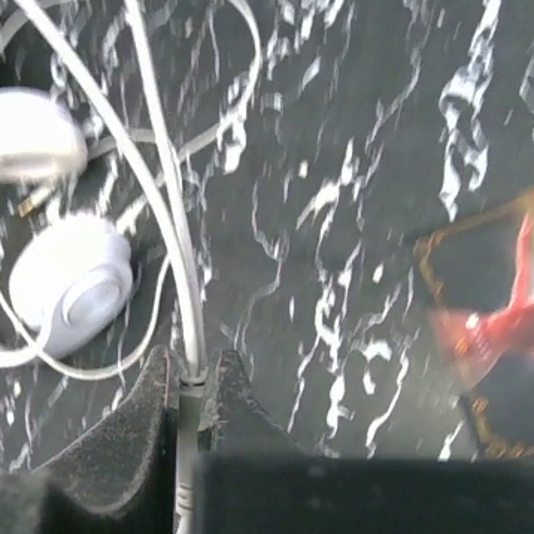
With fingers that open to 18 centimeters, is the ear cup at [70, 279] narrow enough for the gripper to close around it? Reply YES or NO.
YES.
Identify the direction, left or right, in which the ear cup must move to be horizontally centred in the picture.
Right.
